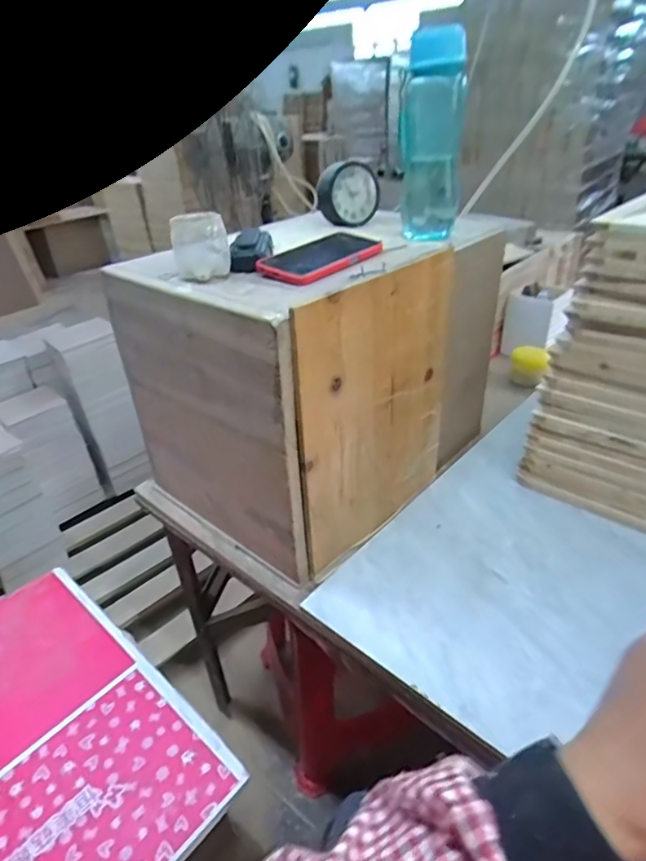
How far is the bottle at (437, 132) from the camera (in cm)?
68.7
